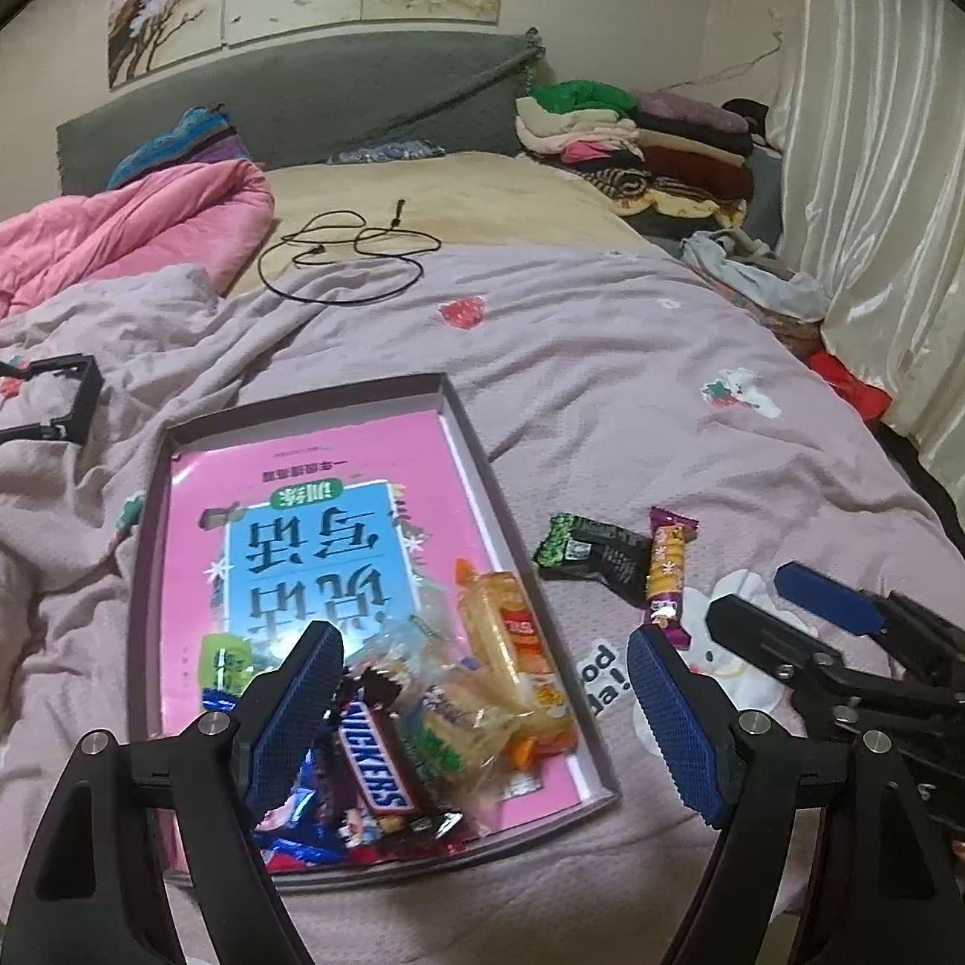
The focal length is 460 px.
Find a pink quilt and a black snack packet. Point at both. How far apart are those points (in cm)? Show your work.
Pink quilt: at (208, 216), depth ≈ 58.5 cm
Black snack packet: at (580, 548), depth ≈ 26.1 cm
Offset across the image ≈ 78.4 cm
Depth offset = 58.5 − 26.1 = 32.4 cm
Distance = √(offset across the image² + depth offset²) = √(78.4² + 32.4²) = 84.8 cm
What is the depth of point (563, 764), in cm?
19.9
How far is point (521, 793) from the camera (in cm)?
18.9
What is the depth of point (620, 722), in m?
0.219
